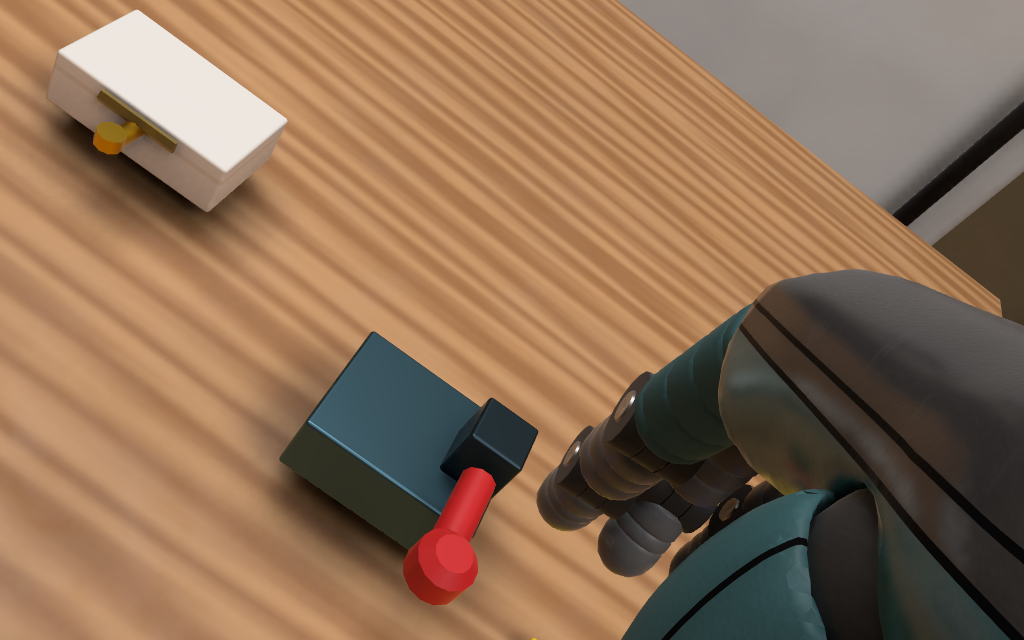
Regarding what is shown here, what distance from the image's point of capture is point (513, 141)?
73.4 cm

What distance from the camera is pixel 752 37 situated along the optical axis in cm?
146.2

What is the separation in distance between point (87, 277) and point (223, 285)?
0.219ft

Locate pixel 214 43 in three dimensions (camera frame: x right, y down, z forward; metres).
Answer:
(-0.190, -0.177, 0.620)

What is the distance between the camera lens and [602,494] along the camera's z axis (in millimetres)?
192

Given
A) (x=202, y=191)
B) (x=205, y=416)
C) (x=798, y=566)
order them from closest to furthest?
(x=798, y=566)
(x=205, y=416)
(x=202, y=191)

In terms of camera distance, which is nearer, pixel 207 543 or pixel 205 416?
pixel 207 543

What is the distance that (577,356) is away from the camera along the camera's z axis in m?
0.622

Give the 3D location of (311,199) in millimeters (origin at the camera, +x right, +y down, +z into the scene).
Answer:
(-120, -72, 580)

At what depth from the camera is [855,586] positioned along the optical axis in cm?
8.2

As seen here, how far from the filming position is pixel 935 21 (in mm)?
1370

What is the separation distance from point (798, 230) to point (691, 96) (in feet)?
0.562

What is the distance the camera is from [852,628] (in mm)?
81

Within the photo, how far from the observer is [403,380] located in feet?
1.509

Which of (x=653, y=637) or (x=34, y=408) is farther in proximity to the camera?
(x=34, y=408)

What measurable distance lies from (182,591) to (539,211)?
0.385m

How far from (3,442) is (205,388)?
3.62 inches

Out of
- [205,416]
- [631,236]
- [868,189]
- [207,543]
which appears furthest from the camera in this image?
[868,189]

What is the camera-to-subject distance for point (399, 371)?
0.462 meters

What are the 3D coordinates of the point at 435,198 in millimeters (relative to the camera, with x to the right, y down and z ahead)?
(-51, -81, 643)

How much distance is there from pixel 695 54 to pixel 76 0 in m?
1.098

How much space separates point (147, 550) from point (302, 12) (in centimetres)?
42.7
